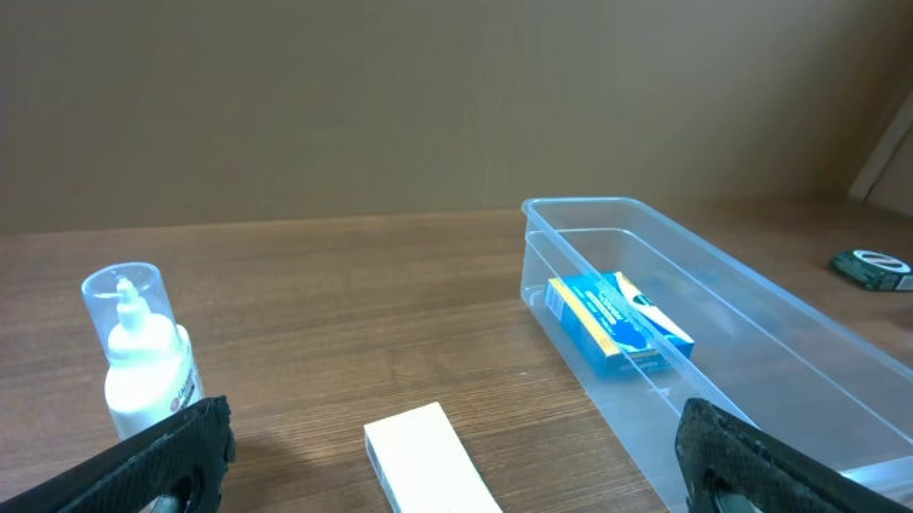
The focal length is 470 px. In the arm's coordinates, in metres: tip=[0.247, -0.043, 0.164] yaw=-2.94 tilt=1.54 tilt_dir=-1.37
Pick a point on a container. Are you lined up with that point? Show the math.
Container: pixel (781, 368)
Where the gripper would land, going straight down: below the image
Error right in the image ≈ 0.239 m
Error up in the image ≈ 0.184 m
Image right, in the arm's axes = (cos(yaw), sin(yaw)) = (cos(-2.94), sin(-2.94)) = (-0.980, -0.200)
Image up, in the arm's axes = (-sin(yaw), cos(yaw)) = (0.200, -0.980)
Move = error right × image right + error up × image up = 0.239 × (-0.980, -0.200) + 0.184 × (0.200, -0.980) = (-0.197, -0.228) m
New position = tip + move = (0.247, -0.043) + (-0.197, -0.228) = (0.050, -0.271) m
Length of the move = √((-0.197)² + (-0.228)²) = 0.301 m
Lined up (within 0.02 m)? 0.301 ≥ 0.02, so no
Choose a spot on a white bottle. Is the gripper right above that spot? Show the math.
White bottle: pixel (153, 385)
Where the gripper would land, going straight down: below the image
Error right in the image ≈ -0.132 m
Error up in the image ≈ 0.088 m
Image right, in the arm's axes = (cos(yaw), sin(yaw)) = (cos(-2.94), sin(-2.94)) = (-0.980, -0.200)
Image up, in the arm's axes = (-sin(yaw), cos(yaw)) = (0.200, -0.980)
Move = error right × image right + error up × image up = -0.132 × (-0.980, -0.200) + 0.088 × (0.200, -0.980) = (0.147, -0.060) m
New position = tip + move = (0.247, -0.043) + (0.147, -0.060) = (0.394, -0.103) m
Length of the move = √(0.147² + (-0.060)²) = 0.159 m
Lined up (within 0.02 m)? 0.159 ≥ 0.02, so no
